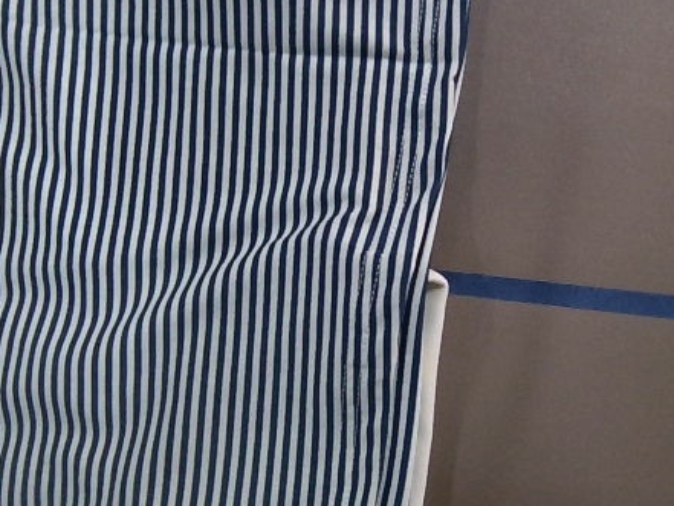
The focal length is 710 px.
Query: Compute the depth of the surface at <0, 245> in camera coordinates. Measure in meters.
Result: ~0.324m
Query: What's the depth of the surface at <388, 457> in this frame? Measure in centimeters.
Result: ~29.6cm
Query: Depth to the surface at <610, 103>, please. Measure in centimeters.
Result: ~29.4cm
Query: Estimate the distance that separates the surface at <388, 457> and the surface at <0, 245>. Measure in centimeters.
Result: ~19.7cm
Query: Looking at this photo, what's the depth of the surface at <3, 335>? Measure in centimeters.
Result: ~32.4cm
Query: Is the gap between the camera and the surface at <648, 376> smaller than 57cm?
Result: Yes
